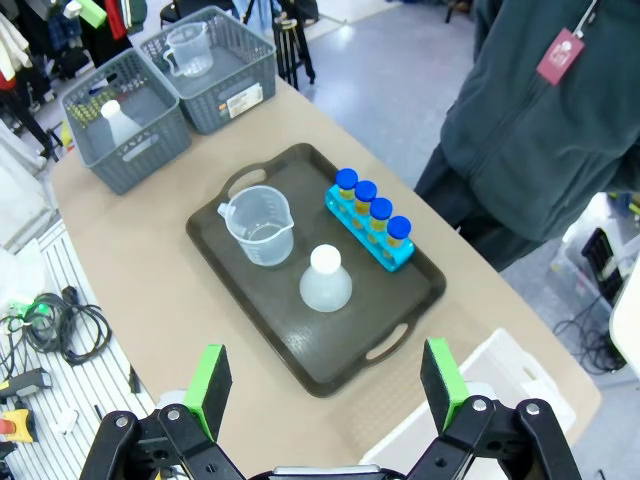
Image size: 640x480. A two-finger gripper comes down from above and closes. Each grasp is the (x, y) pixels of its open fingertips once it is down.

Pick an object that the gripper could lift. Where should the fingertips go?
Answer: [[299, 277], [351, 255]]

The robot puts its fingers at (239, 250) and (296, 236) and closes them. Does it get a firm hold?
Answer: Yes

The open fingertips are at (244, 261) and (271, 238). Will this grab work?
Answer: No

